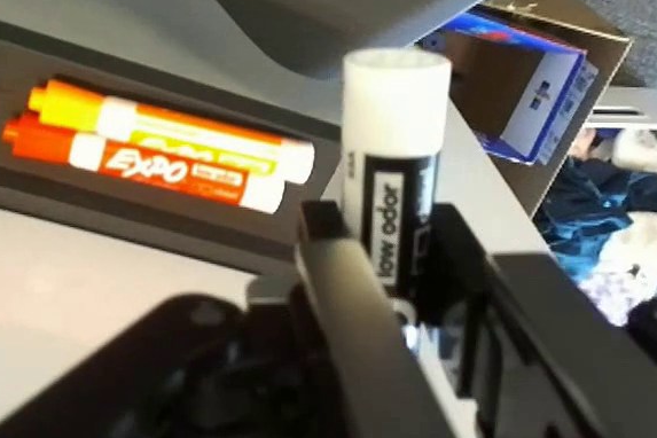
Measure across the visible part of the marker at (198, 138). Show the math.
Physical size ≈ 12.2 cm
Edge pixels: (29, 97), (311, 166)
Apparent size = √((311 - 29)² + (166 - 97)²) = 290 px
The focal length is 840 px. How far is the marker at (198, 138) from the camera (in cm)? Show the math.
Depth = focal length · physical size / apparent size = 840 · 12.2 / 290 = 35.3 cm
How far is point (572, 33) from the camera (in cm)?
109.4
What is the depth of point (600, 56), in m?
1.108
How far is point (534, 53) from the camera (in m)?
1.160
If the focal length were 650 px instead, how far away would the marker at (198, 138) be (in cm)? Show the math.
Depth = focal length · physical size / apparent size = 650 · 12.2 / 290 = 27.3 cm
